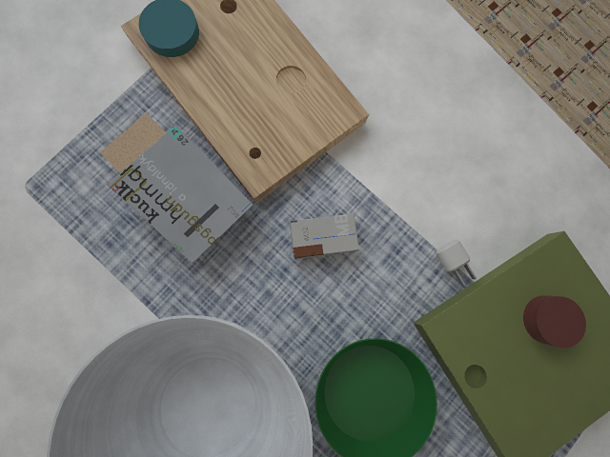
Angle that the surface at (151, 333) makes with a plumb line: 22 deg
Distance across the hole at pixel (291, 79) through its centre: 3 cm
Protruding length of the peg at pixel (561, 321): 2 cm
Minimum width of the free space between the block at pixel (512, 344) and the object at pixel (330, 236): 9 cm
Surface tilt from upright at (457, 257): 89 deg
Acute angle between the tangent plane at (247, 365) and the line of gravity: 43 deg
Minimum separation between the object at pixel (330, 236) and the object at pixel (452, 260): 8 cm
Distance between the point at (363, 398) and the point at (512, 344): 14 cm
